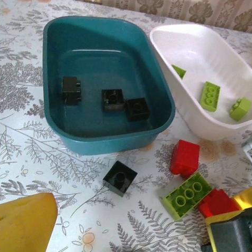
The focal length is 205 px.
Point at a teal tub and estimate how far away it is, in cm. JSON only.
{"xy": [105, 139], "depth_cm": 22.9}
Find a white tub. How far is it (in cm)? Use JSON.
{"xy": [194, 42], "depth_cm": 44.8}
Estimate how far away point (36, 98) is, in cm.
31.4
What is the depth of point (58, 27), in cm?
32.9
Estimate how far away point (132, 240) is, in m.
0.240
